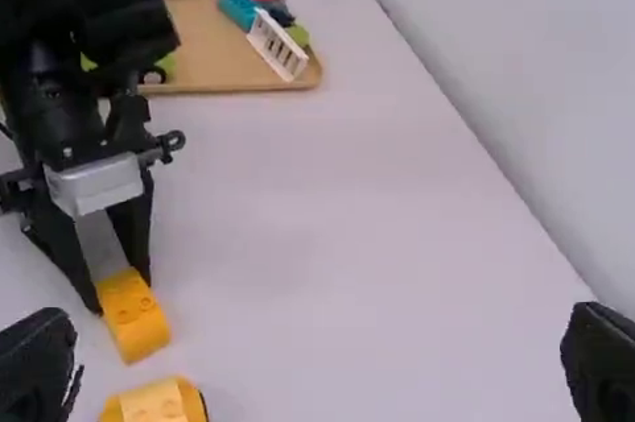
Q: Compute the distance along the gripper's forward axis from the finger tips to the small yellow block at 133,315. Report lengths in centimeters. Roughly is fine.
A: 18 cm.
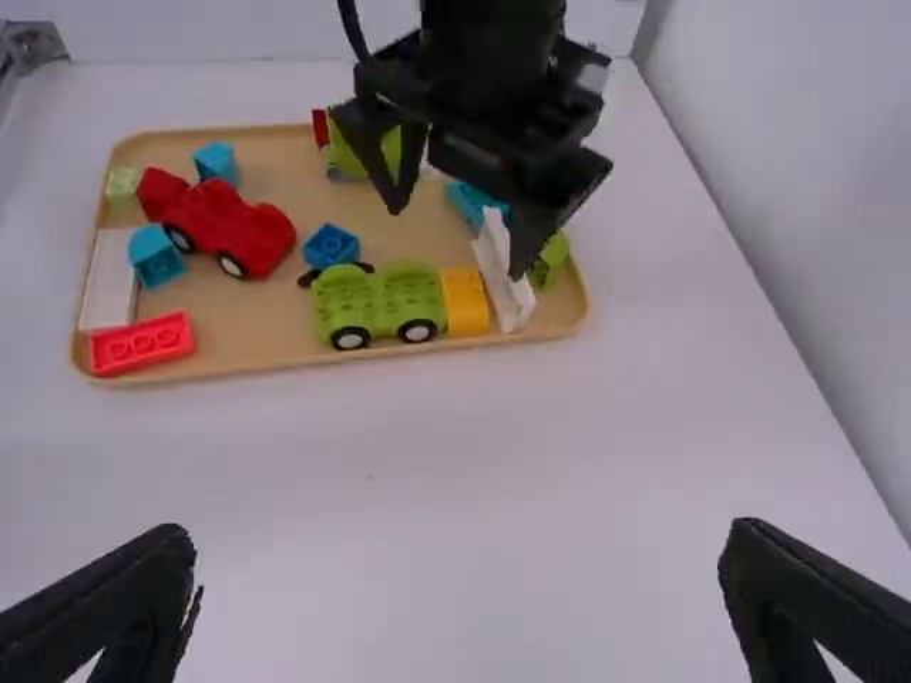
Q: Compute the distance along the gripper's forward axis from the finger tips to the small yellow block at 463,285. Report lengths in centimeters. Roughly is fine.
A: 34 cm.
